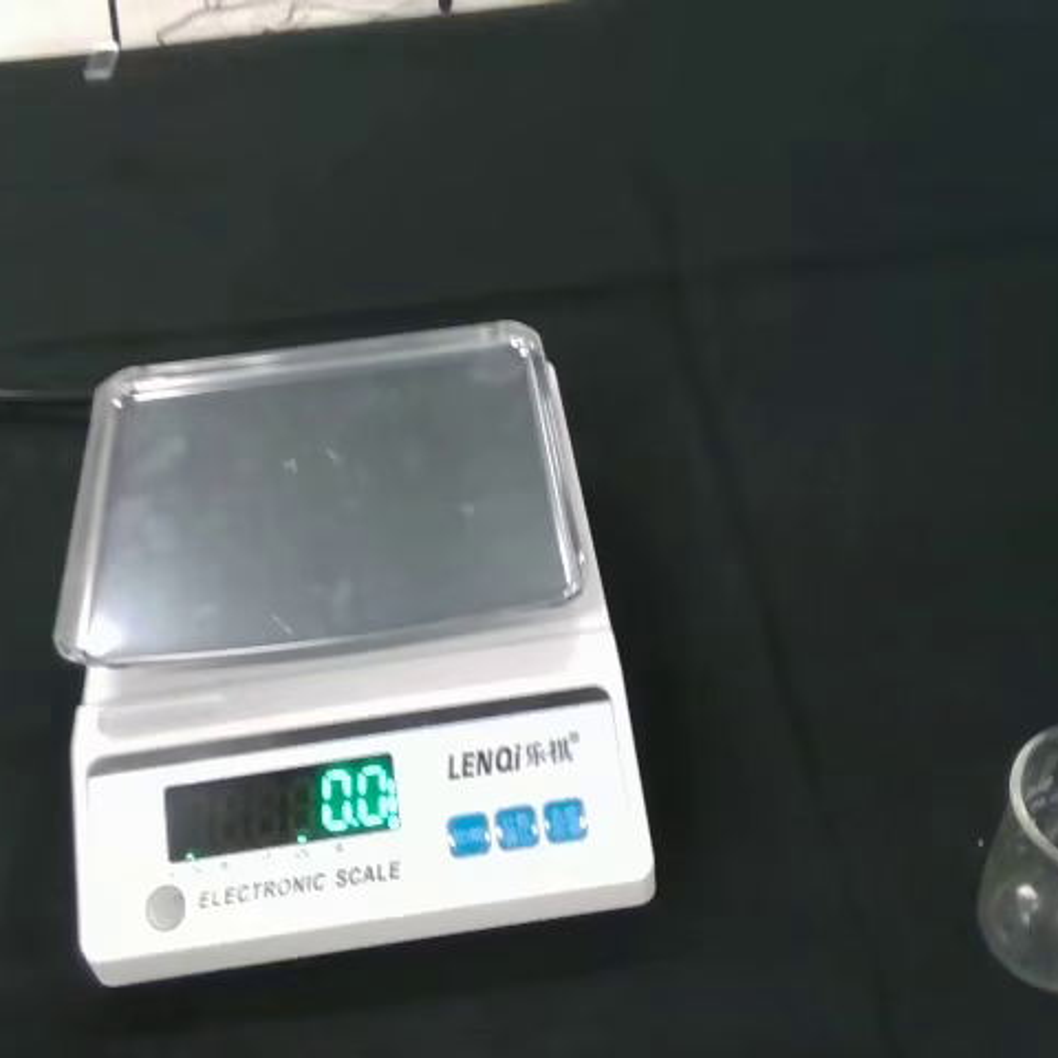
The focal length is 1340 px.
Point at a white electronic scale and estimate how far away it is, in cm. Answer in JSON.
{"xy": [355, 728], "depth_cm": 45.7}
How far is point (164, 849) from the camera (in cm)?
44.5
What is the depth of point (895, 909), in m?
0.45
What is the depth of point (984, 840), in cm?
46.5
